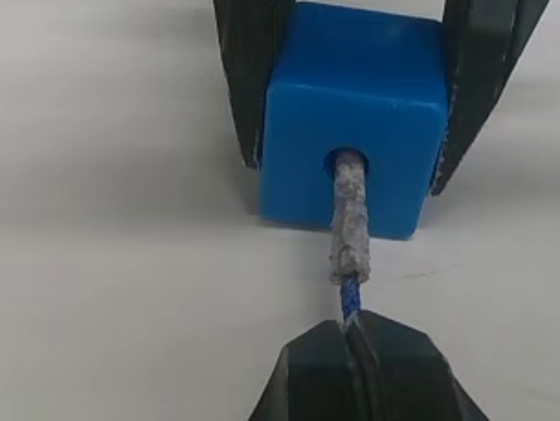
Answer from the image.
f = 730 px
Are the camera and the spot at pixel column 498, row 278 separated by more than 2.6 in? Yep
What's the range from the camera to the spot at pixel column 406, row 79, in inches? ~4.7 in
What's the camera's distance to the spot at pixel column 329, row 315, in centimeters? ~11.8 cm
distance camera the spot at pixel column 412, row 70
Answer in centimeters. ~12.2 cm
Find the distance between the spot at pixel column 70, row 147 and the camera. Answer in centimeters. ~14.9 cm
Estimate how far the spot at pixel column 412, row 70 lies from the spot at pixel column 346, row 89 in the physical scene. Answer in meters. ~0.013 m
